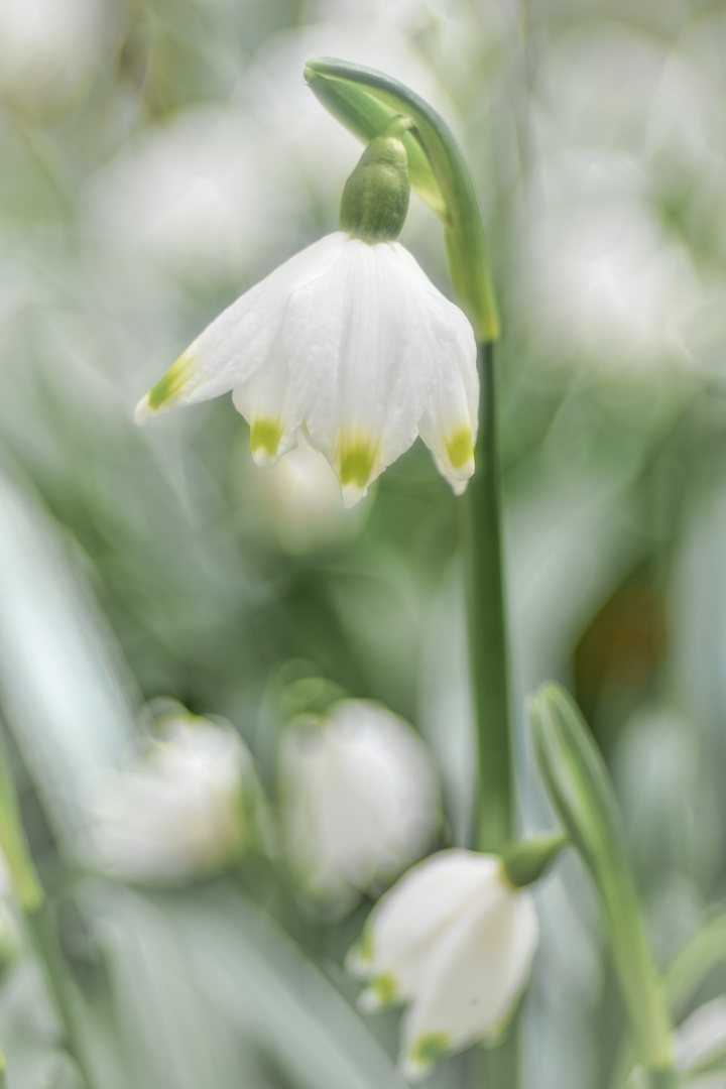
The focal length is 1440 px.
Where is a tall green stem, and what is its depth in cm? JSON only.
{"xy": [487, 628], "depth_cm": 14.2}
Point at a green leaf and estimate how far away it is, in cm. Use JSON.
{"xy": [602, 860], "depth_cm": 14.6}
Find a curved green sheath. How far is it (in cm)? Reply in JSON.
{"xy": [425, 170], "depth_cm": 14.0}
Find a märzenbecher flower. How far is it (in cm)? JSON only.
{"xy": [345, 349], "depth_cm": 12.9}
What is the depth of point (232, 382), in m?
0.13
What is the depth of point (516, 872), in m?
0.15
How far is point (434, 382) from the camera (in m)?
0.13
